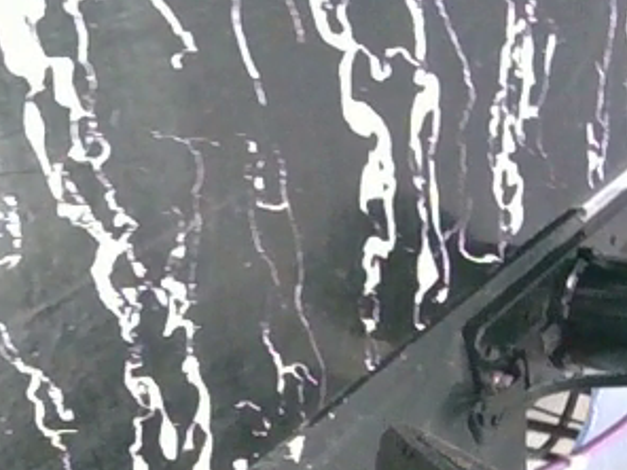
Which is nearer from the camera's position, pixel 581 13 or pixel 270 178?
pixel 270 178

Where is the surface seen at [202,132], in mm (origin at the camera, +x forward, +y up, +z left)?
(309, 34, 38)

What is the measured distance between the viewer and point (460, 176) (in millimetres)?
444

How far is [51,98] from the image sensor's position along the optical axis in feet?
0.851

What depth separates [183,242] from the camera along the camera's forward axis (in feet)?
1.009

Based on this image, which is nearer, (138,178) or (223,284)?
(138,178)

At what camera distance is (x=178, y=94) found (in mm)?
299

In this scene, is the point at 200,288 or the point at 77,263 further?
the point at 200,288

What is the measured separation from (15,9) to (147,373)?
12.3cm

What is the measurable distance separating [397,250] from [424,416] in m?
0.090

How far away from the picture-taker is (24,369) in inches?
10.23

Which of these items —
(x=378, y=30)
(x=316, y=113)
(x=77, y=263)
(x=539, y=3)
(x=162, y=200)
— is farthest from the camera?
(x=539, y=3)

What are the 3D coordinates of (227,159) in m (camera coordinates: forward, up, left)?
(0.321, 0.026, 0.031)

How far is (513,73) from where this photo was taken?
0.472 metres

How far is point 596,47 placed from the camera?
53.8cm

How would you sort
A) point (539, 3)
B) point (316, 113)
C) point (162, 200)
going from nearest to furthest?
point (162, 200)
point (316, 113)
point (539, 3)

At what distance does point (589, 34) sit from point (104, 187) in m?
0.334

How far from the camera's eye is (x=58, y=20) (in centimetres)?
25.8

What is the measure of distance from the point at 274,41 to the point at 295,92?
0.021 meters

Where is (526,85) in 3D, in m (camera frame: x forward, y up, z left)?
(0.484, 0.071, -0.099)

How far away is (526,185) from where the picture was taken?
0.498 metres

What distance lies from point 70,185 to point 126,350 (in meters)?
0.059

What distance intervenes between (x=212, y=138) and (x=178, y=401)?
9.1cm
